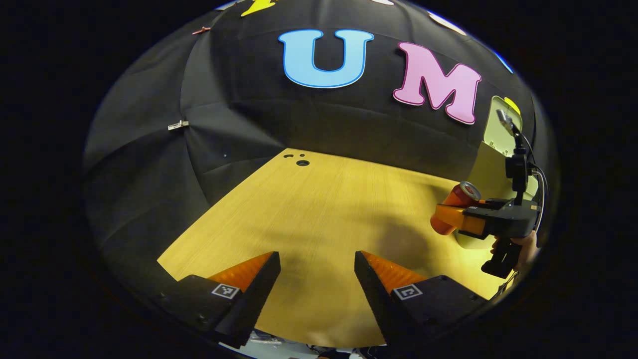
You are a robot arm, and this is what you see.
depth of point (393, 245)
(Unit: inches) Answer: 12.8 in
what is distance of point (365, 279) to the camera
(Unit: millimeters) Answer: 120 mm
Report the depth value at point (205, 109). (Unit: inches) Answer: 18.9 in
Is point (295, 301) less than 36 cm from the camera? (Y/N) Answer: Y
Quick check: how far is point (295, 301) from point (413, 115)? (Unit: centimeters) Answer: 68.7 cm
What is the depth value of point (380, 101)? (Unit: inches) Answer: 18.0 in
